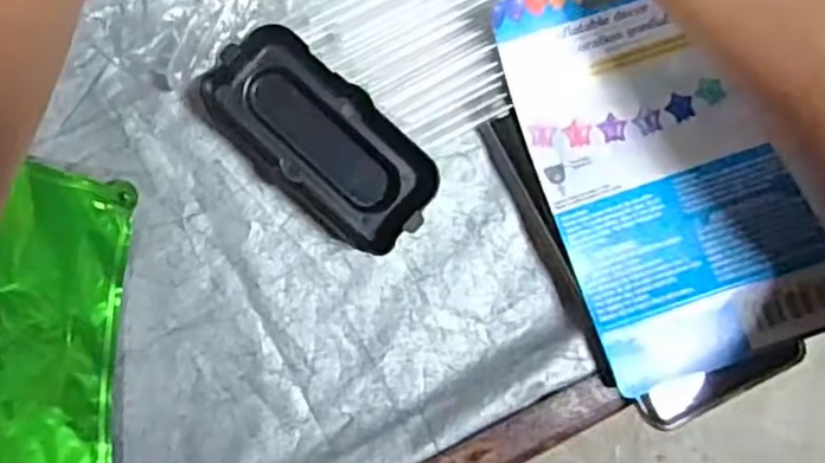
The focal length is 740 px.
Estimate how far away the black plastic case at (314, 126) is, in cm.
33.6
